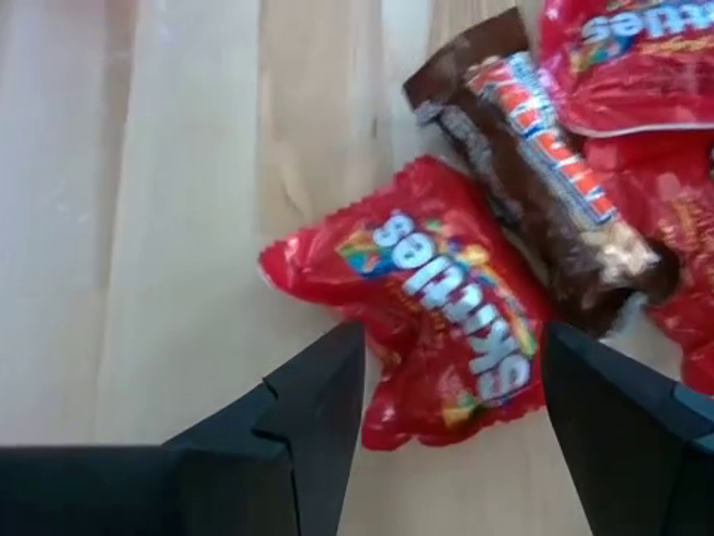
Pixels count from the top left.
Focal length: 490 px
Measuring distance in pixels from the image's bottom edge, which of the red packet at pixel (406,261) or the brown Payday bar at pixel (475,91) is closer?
The red packet
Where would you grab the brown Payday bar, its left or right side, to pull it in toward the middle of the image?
Left
